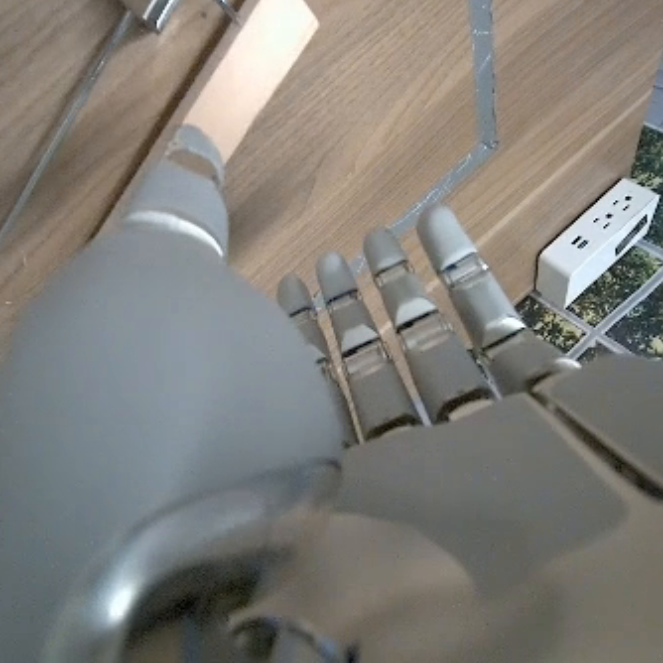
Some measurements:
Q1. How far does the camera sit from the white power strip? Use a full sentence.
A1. Relative to the camera, the white power strip sits at a depth of 0.506 m.

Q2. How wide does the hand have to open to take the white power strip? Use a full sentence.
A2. Width-wise, the white power strip comes in at 0.063 m.

